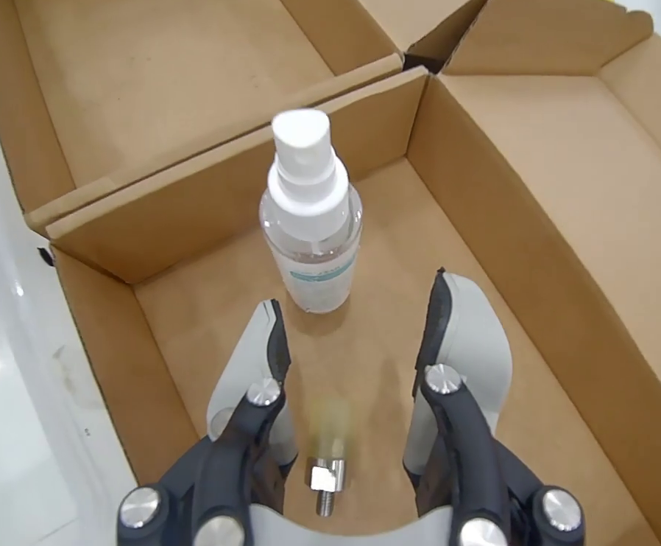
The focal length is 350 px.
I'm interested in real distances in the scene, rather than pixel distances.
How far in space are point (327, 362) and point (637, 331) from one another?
163 mm

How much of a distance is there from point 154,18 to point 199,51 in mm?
58

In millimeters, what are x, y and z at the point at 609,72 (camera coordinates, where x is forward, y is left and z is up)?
(271, -233, 171)

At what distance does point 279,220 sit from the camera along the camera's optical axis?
0.12m

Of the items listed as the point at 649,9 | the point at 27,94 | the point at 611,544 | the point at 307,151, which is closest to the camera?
the point at 307,151

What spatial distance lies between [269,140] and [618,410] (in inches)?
9.19

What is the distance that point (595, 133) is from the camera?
221 mm

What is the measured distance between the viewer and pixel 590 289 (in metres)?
0.16

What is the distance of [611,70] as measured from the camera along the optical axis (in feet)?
0.89

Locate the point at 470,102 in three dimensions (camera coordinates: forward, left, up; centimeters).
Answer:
(19.0, -7.6, 9.4)

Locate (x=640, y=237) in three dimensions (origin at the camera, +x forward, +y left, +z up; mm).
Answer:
(178, -175, 22)

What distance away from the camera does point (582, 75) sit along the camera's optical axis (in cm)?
26.3

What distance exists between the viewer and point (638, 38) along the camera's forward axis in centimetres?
25.9

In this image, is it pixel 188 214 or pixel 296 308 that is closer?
pixel 188 214

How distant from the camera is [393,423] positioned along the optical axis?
196 millimetres

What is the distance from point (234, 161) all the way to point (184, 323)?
0.331 ft

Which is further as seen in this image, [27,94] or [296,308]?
[27,94]

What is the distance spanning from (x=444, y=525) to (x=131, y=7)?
411mm

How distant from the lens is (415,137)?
233 millimetres

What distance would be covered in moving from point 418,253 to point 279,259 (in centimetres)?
11.4

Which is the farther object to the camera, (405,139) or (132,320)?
(405,139)

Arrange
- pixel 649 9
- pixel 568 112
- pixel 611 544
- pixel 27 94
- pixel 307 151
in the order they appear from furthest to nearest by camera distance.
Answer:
pixel 649 9
pixel 27 94
pixel 568 112
pixel 611 544
pixel 307 151

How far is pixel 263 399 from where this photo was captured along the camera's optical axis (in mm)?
86
